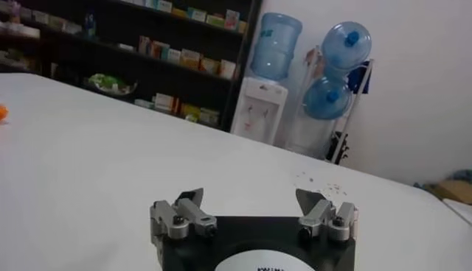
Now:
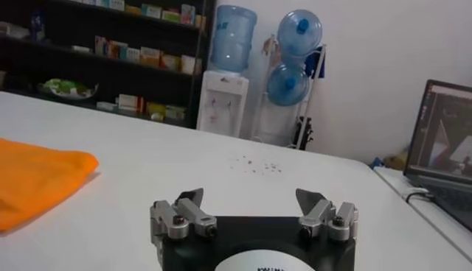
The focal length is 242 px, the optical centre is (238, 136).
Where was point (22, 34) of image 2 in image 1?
[75, 30]
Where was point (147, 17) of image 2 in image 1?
[191, 20]
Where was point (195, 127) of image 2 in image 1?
[228, 131]
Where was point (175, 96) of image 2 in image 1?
[210, 100]
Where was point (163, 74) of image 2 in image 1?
[201, 76]
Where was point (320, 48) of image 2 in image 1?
[367, 63]
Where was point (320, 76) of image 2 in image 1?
[364, 91]
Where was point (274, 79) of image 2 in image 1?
[314, 91]
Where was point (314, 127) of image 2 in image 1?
[349, 143]
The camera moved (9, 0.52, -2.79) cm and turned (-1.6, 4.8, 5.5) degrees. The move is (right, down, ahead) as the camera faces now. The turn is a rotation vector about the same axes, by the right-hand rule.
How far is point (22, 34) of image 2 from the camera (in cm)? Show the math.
Match in image 1: (75, 30)
Lens distortion: small
Corrected for the turn = (75, 30) rotated by (1.6, -4.8, -5.5) degrees = (31, 33)
Shift in x = 31 − 22 = 9 px, too small to triangulate
Estimated depth ≈ 178.0 cm
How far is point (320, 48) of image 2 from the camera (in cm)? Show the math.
Match in image 1: (367, 63)
Lens distortion: small
Corrected for the turn = (367, 63) rotated by (1.6, -4.8, -5.5) degrees = (336, 48)
Shift in x = 336 − 320 = 16 px
Pixels from centre = 336 − 238 = 98 px
Depth = (focal length × move right − pixels from centre × move ahead) ÷ shift = (242 × 9 − 98 × (-2.79)) ÷ 16 = (2178 − (-273.42)) ÷ 16 = 2451.42 ÷ 16 = 153.2 cm
